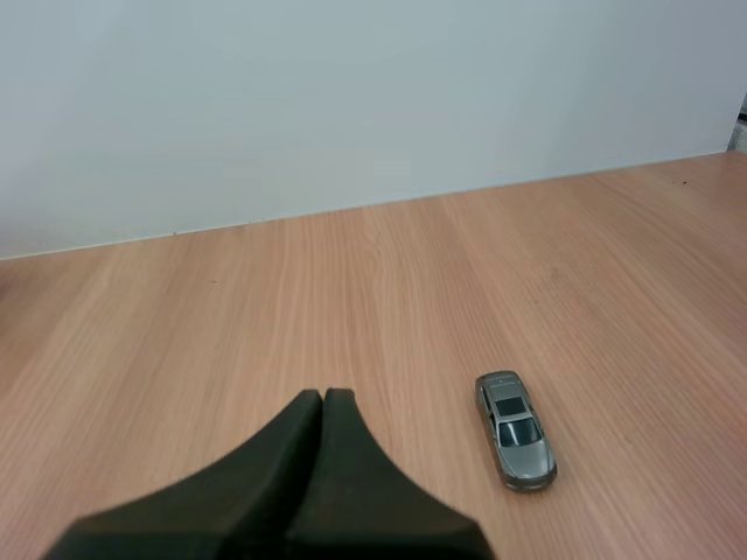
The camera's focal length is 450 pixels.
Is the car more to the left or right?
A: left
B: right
B
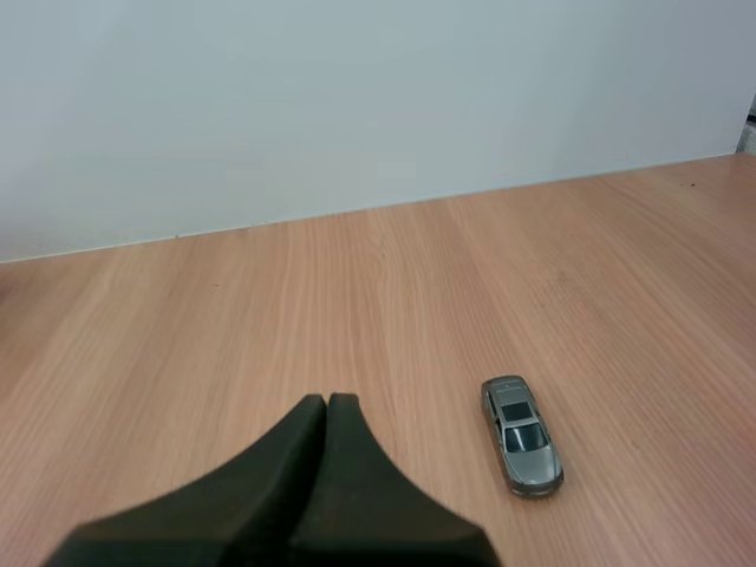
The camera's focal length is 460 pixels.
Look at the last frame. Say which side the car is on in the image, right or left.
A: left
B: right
B
